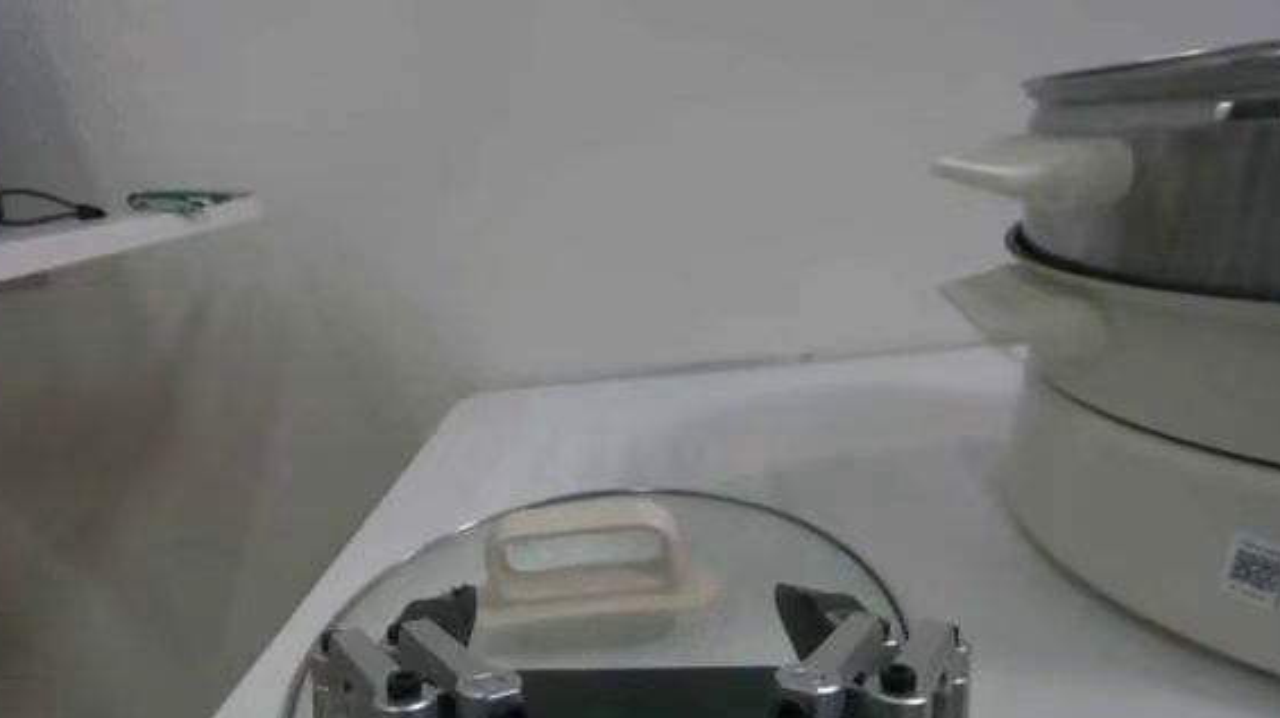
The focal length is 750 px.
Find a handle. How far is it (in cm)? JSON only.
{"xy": [1059, 175], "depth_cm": 27.0}
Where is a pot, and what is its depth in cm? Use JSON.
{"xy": [1154, 173], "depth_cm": 25.5}
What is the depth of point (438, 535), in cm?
45.6
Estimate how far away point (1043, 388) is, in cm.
34.0
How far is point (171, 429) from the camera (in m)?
0.792
